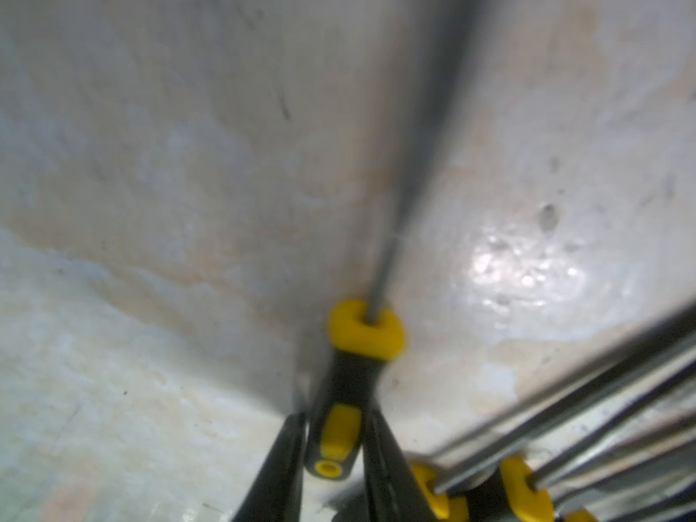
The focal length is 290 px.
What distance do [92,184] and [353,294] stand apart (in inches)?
2.44

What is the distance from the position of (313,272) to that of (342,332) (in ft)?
0.051

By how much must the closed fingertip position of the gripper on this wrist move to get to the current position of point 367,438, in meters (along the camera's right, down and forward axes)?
(0.008, -0.003, -0.011)

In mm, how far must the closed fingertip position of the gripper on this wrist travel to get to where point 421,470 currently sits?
34

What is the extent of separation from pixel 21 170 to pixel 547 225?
0.111 metres

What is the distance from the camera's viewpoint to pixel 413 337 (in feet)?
0.243

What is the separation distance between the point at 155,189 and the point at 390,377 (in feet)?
0.238

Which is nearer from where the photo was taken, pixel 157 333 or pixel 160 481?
pixel 157 333

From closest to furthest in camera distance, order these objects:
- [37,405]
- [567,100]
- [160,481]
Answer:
1. [567,100]
2. [37,405]
3. [160,481]

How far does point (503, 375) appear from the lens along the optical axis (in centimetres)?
7.7

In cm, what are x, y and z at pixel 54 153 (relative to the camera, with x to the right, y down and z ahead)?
(-6.2, -2.1, 6.0)

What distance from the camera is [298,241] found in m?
0.064

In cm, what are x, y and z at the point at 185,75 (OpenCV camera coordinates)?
(-2.8, -3.0, 5.0)

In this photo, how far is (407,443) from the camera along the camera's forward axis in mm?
98

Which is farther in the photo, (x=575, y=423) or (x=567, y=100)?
(x=575, y=423)

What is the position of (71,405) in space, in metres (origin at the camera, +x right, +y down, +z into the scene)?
(-0.111, 0.054, 0.114)

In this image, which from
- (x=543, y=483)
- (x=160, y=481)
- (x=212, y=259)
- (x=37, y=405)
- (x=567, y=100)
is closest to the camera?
(x=567, y=100)

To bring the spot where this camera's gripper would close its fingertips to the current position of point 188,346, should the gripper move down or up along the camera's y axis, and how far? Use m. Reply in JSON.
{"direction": "up", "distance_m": 0.027}

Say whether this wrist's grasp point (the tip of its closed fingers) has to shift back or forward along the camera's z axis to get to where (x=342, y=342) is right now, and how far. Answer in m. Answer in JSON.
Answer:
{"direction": "back", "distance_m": 0.023}

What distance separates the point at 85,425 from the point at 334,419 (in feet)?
0.386

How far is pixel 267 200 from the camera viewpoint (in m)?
0.060

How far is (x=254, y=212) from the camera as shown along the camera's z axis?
61 millimetres

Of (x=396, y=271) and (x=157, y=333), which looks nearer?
(x=396, y=271)

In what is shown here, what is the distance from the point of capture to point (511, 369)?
0.076 m

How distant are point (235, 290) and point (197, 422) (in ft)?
0.220

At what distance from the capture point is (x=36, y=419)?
4.90 inches

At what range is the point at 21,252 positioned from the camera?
2.95 inches
